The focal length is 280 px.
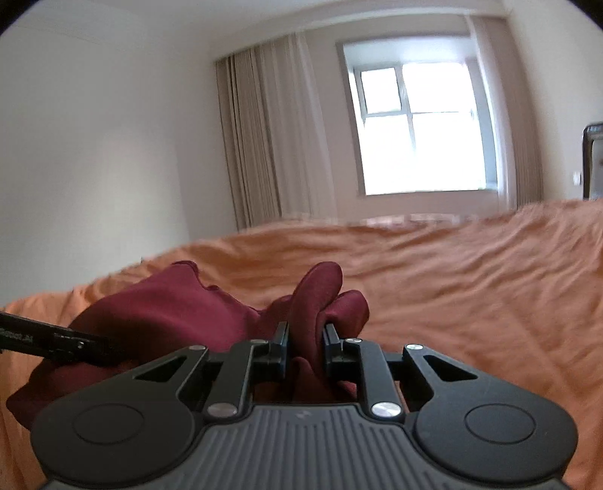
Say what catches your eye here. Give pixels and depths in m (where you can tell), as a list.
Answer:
- maroon garment (169, 306)
- bright window (417, 128)
- wrinkled orange bedspread (470, 286): 0.373 m

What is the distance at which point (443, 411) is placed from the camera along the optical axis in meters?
0.05

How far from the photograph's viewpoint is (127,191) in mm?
1690

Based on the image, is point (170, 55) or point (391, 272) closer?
point (391, 272)

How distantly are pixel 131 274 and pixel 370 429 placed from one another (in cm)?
67.1

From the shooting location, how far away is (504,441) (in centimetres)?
3.7

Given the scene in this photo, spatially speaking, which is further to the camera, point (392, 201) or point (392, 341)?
point (392, 201)

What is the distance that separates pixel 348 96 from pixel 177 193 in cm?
187.0

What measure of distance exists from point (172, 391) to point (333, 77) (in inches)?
118.02

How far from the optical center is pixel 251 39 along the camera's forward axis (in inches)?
87.36

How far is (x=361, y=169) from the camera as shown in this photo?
2.58 metres

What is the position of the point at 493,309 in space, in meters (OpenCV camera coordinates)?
(0.248, 0.062, 0.301)

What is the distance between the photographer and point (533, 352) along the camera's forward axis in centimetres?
20.5

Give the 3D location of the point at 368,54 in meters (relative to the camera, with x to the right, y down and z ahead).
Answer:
(0.721, -2.330, 2.420)

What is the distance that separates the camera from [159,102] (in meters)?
1.86

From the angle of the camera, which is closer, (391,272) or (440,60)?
(391,272)

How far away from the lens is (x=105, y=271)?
5.015ft

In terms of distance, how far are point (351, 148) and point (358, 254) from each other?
2.28m
